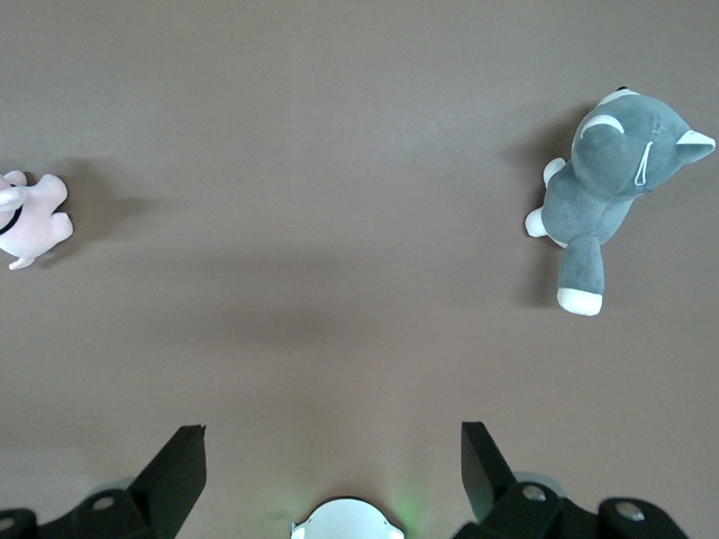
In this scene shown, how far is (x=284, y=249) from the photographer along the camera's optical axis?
64.5cm

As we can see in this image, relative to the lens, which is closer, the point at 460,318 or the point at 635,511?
the point at 635,511

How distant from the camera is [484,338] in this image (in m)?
0.665

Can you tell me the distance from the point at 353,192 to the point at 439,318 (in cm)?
22.9

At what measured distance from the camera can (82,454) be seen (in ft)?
2.372

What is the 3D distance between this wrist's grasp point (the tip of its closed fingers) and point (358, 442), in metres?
0.587

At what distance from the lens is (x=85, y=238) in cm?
64.9

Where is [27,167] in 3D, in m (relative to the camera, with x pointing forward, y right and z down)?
(0.628, -0.488, -0.151)

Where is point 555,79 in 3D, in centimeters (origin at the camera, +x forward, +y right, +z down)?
(58.7, 26.3, -26.2)

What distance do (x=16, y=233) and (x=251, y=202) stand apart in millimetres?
305

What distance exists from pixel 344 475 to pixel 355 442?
0.209 ft

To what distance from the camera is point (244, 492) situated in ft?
2.395

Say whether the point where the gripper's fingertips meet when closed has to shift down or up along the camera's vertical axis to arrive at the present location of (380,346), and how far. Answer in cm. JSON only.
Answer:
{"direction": "down", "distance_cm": 5.6}

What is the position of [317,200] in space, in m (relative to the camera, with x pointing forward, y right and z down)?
(0.629, -0.065, -0.102)

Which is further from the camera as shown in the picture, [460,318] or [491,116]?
[460,318]

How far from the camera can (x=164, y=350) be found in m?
0.682

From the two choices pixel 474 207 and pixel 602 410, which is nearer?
pixel 474 207

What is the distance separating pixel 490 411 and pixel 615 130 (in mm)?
445

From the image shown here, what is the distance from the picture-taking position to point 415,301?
65.6 cm

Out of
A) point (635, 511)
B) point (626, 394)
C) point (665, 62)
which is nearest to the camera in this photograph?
point (635, 511)

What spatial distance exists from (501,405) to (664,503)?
1.083 feet

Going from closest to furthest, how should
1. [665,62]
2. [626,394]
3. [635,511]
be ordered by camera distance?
[635,511] → [665,62] → [626,394]

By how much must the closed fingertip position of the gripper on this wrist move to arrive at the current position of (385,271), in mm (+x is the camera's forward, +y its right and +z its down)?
(484, 46, -60)

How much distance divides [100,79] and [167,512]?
0.665 meters

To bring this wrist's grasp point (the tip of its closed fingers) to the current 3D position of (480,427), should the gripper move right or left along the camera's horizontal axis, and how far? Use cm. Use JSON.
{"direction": "right", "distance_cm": 4.9}

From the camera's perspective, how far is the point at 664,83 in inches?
22.97

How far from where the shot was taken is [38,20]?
588 millimetres
